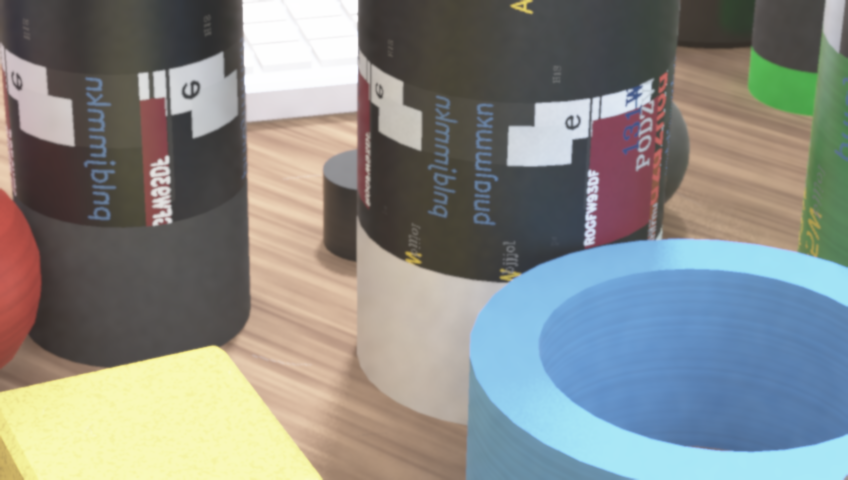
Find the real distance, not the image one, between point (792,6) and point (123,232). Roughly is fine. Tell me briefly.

About 25 cm apart.

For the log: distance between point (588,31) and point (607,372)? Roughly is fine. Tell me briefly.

I get 8 cm.

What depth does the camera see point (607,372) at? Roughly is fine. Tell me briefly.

47 cm.

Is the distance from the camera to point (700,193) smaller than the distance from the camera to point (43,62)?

No

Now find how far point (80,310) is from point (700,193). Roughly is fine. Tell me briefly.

It comes to 20 cm.

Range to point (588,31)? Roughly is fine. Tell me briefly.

Close to 45 cm.

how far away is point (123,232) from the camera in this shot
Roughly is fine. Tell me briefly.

50 cm.

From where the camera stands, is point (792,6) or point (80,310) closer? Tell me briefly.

point (80,310)

